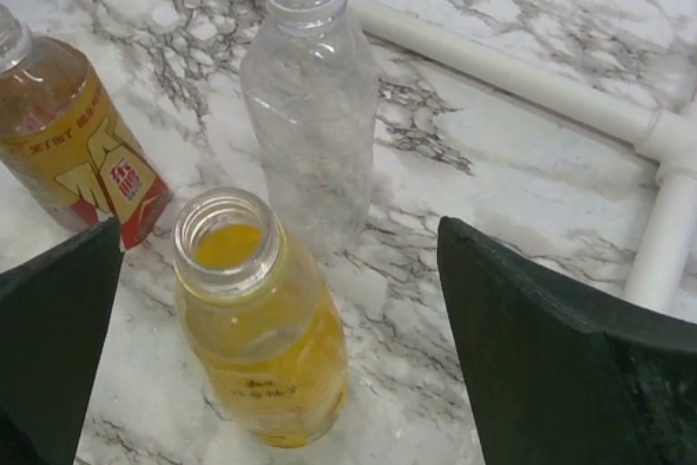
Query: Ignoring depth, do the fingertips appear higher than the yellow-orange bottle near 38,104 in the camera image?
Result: no
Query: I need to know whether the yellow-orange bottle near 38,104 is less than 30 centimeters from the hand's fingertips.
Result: yes
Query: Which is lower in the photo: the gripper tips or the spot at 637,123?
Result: the gripper tips
